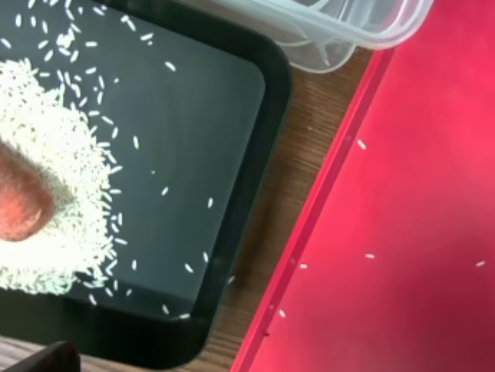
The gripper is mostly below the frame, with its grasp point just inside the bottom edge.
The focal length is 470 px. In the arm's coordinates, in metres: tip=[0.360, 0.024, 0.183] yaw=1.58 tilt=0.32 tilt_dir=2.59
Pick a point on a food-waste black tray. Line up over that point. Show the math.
Food-waste black tray: at (203, 101)
Going straight down, the gripper lands at: (256, 204)
Gap right in the image ≈ -0.029 m
Gap up in the image ≈ 0.057 m
Image right, in the arm's axes = (cos(yaw), sin(yaw)) = (cos(1.58), sin(1.58)) = (-0.009, 1.000)
Image up, in the arm's axes = (-sin(yaw), cos(yaw)) = (-1.000, -0.009)
Move = gap right * image right + gap up * image up = -0.029 * (-0.009, 1.000) + 0.057 * (-1.000, -0.009) = (-0.057, -0.030) m
Target = tip + move = (0.360, 0.024) + (-0.057, -0.030) = (0.303, -0.006) m
Length of the move = sqrt((-0.057)^2 + (-0.030)^2) = 0.064 m
Lined up before moving (within 0.02 m)? 0.064 >= 0.02, so no
